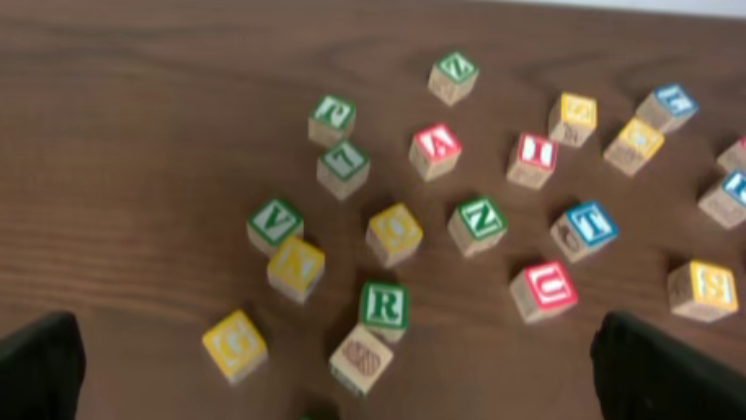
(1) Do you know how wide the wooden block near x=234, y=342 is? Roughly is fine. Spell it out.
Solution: Three centimetres
